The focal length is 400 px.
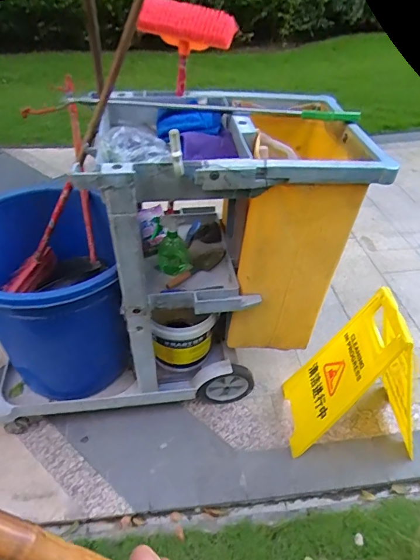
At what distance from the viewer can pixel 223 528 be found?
119.6 centimetres

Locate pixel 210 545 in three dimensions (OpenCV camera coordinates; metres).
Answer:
(0.003, 0.756, 1.153)

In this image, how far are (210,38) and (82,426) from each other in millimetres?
1376

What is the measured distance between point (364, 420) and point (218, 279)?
796 mm

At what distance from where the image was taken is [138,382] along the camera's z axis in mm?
1380

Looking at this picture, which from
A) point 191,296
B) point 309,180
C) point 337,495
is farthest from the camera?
point 337,495

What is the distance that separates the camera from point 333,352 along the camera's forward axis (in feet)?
4.472

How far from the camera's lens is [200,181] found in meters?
0.922

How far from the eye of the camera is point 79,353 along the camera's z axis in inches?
57.93

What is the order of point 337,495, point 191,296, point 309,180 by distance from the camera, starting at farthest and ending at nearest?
1. point 337,495
2. point 191,296
3. point 309,180

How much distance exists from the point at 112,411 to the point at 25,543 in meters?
1.153

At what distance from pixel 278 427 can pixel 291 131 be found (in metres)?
1.069

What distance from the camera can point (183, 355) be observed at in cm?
143.1

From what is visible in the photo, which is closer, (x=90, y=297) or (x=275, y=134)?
(x=90, y=297)

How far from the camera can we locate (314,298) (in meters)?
1.243

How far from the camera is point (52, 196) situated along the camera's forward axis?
1426 millimetres

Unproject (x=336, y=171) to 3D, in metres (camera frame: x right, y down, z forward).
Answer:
(0.301, -0.258, 0.961)

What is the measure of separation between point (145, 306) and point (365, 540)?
92.8 cm

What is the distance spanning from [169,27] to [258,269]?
829mm

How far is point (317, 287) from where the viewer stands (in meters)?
1.216

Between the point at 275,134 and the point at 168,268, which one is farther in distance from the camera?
the point at 275,134

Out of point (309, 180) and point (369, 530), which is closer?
point (309, 180)

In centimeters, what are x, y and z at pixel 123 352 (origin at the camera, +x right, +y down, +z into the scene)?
(-31.6, 26.5, 147.4)
